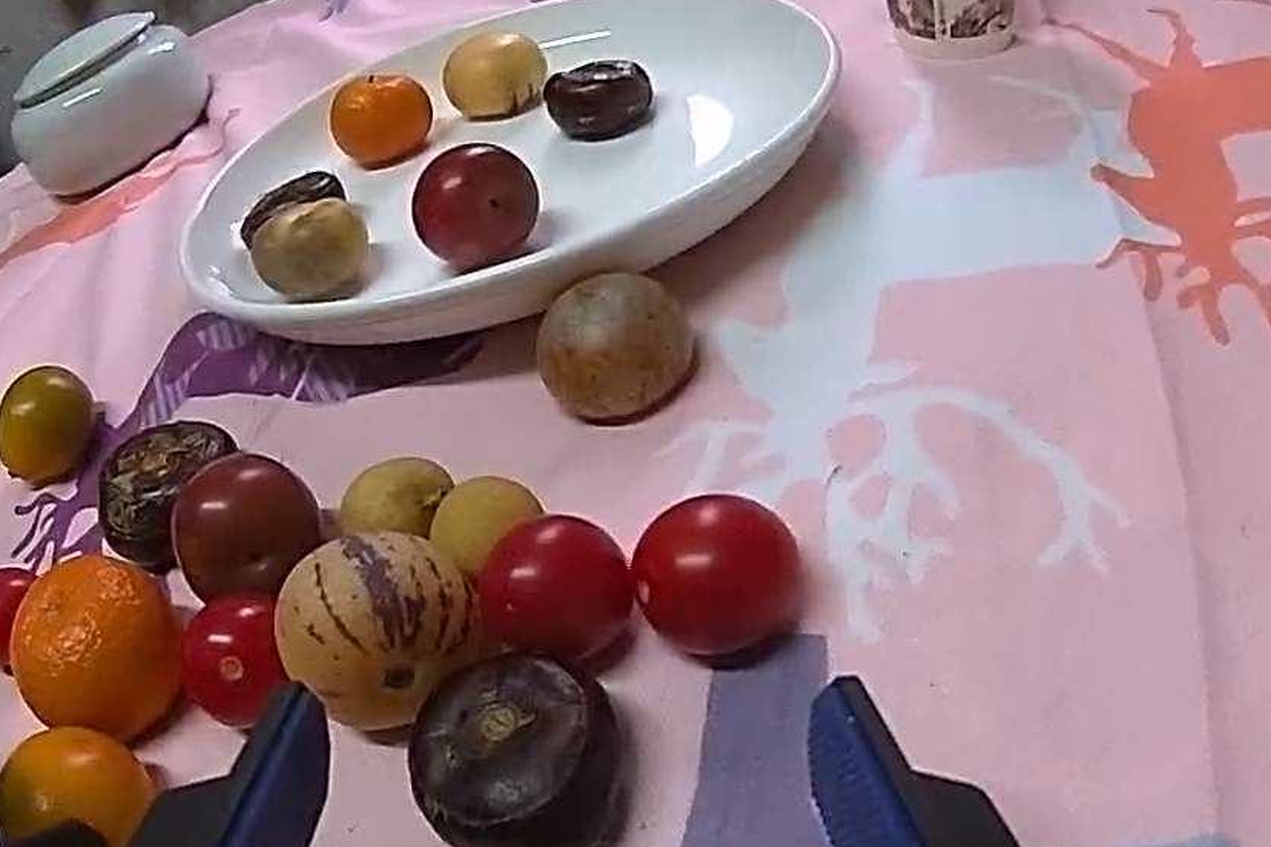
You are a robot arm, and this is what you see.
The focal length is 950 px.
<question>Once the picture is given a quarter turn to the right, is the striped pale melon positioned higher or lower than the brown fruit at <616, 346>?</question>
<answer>higher</answer>
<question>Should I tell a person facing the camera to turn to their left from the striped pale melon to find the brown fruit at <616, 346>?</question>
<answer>yes</answer>
